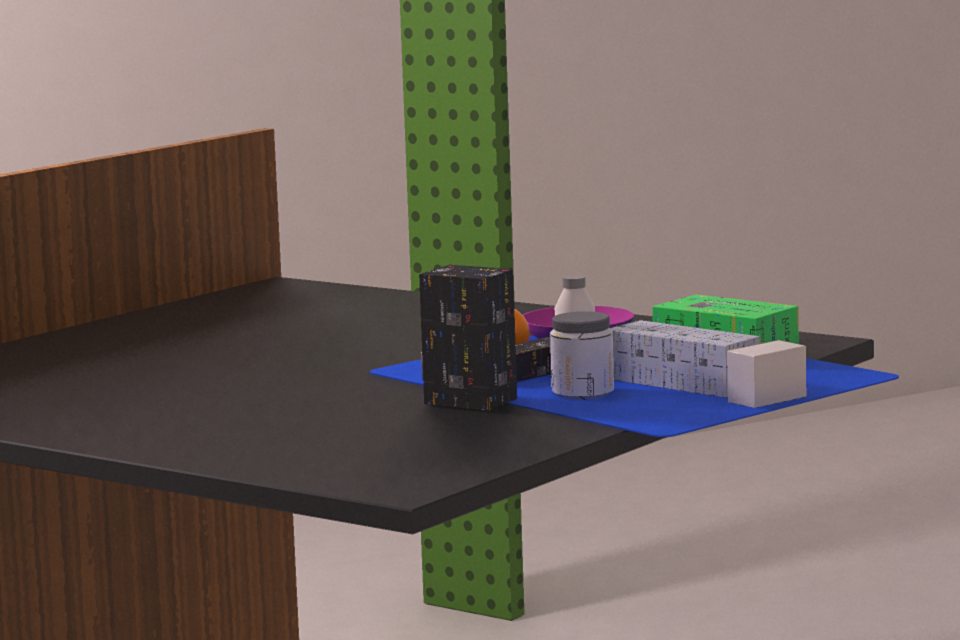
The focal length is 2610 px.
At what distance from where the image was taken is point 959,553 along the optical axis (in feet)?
17.421

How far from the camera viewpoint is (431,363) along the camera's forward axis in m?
3.259

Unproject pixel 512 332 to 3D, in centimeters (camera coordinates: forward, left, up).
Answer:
(326.6, -4.1, -1.6)

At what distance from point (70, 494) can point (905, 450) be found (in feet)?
9.098

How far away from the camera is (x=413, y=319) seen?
3.838m

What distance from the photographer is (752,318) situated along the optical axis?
3409mm

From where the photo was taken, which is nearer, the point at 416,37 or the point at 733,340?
the point at 733,340

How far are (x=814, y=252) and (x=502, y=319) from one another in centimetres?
336.1

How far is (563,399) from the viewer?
3.278 m

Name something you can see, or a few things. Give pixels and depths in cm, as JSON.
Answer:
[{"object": "jar", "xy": [582, 355], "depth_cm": 325.5}]

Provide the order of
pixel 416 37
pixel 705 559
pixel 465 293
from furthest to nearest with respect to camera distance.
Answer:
pixel 705 559 > pixel 416 37 > pixel 465 293

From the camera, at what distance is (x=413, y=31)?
4.860 metres

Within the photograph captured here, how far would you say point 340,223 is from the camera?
5.817 metres

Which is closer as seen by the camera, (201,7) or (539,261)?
(201,7)

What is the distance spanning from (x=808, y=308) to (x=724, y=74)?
65.2 cm

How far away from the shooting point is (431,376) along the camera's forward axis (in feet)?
10.704

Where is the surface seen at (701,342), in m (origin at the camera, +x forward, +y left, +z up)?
(3.268, -0.277, -0.028)

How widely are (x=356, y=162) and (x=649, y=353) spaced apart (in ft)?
8.416
